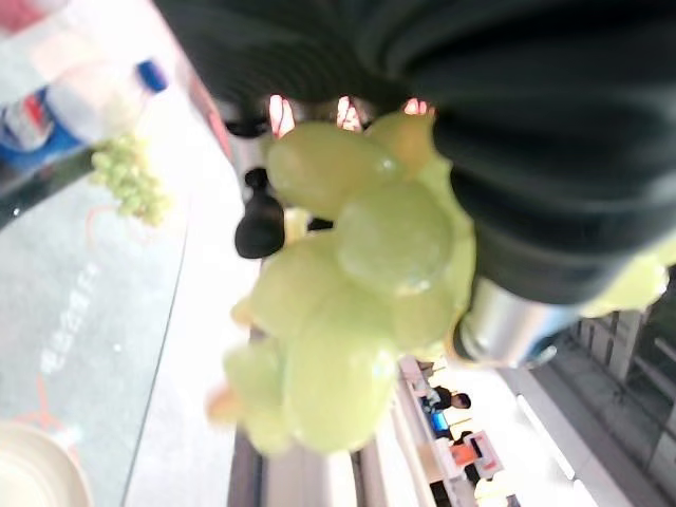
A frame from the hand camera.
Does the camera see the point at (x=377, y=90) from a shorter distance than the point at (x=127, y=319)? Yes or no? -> Yes.
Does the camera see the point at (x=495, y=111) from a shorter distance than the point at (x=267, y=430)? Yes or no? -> Yes.
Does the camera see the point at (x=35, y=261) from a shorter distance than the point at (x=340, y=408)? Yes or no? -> No.
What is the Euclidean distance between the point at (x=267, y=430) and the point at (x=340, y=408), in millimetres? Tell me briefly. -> About 42 mm, straight-line.
